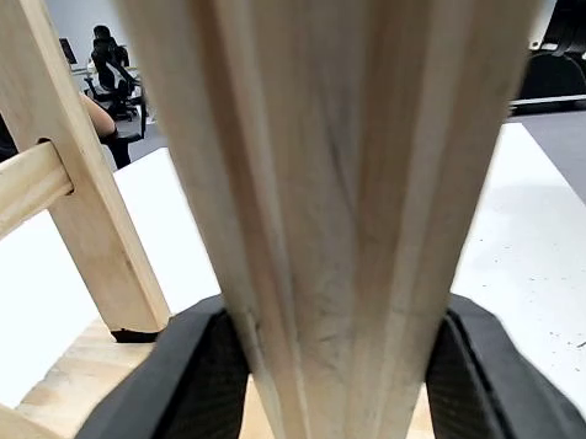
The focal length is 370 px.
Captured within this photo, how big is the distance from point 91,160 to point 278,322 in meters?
0.169

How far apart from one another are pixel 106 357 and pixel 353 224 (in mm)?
241

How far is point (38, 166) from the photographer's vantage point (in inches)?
7.24

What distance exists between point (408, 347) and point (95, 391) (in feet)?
0.707

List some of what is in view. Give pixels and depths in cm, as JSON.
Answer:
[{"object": "slanted leg", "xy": [340, 223], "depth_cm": 5.8}]

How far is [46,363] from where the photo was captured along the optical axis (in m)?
0.253

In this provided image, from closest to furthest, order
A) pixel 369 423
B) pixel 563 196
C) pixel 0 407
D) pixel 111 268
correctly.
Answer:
pixel 369 423 → pixel 0 407 → pixel 111 268 → pixel 563 196

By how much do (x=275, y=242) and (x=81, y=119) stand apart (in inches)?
6.93

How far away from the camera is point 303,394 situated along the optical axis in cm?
8.4

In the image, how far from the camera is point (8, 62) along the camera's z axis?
18.2 cm

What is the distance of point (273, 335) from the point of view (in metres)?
0.074

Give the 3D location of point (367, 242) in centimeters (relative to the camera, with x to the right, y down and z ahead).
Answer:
(1.2, 0.4, 5.9)

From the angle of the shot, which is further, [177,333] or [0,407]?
[0,407]

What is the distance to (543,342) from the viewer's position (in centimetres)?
20.4

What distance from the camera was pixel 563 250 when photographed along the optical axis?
0.280 metres

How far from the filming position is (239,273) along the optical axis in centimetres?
6.7

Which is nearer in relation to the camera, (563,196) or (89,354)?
(89,354)

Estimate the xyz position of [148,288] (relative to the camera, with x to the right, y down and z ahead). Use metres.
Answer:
(-0.085, 0.041, 0.226)
